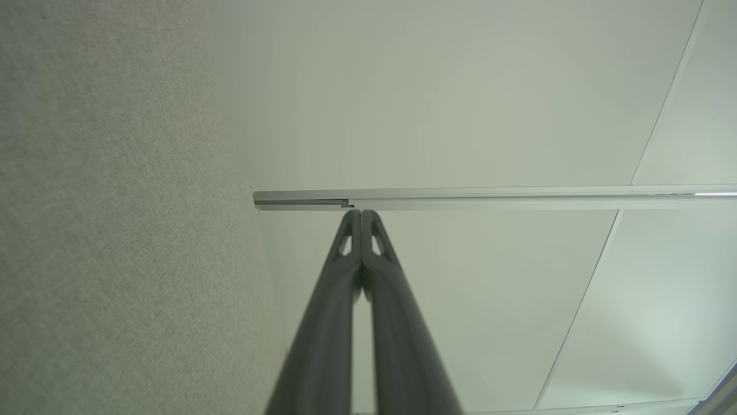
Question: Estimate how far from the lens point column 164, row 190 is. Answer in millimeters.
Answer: 223 millimeters.

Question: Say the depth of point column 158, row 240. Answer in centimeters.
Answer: 21.3 centimeters.

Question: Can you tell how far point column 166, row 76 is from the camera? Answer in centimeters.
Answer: 22.9 centimeters.

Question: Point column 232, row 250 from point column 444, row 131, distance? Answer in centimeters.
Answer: 45.0 centimeters.

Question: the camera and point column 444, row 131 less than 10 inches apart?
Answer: No.

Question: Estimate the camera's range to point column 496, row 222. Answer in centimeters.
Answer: 69.3 centimeters.

